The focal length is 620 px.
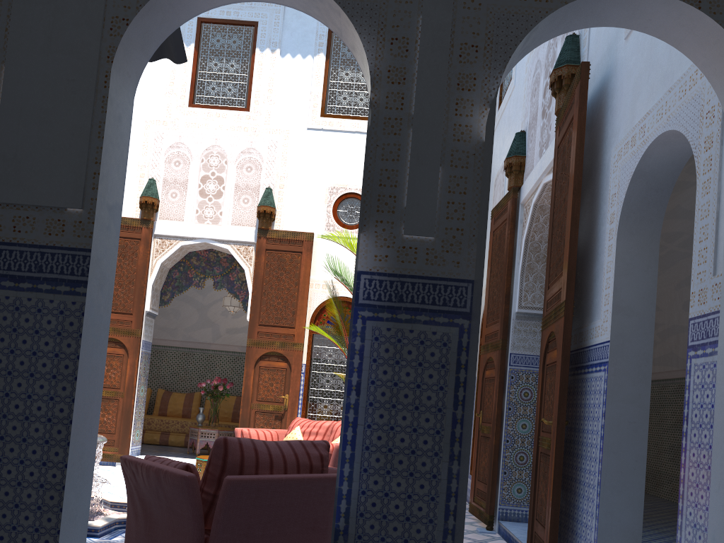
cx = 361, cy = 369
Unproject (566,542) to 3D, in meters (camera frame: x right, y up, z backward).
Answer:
(0.96, -0.81, -2.91)

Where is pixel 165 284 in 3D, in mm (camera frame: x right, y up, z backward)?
(-2104, 909, -6643)

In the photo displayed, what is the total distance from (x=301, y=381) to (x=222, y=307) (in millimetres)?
2921

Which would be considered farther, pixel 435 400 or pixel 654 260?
pixel 654 260

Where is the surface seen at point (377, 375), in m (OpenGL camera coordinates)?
(0.04, -0.02, -1.64)

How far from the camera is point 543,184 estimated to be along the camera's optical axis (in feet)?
13.2

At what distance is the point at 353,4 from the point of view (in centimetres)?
169

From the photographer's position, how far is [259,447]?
238cm

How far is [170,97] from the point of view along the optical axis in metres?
6.47

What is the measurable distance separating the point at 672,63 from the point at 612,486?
5.31 ft

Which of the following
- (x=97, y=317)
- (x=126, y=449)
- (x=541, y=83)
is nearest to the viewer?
(x=97, y=317)

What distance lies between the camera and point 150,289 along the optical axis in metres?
6.35

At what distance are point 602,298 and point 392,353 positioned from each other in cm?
147

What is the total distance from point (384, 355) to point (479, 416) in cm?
340

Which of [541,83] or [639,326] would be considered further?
[541,83]

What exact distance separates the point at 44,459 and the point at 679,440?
6.49 meters

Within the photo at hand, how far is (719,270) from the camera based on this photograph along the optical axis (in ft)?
5.88

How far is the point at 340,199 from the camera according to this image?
6378 millimetres

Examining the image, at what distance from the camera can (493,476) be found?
14.6ft

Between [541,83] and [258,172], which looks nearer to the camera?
[541,83]

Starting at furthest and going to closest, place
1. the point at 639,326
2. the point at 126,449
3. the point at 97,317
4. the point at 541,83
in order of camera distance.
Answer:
the point at 126,449 > the point at 541,83 > the point at 639,326 > the point at 97,317

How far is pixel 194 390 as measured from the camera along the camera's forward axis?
8.61 meters

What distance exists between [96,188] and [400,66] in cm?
89
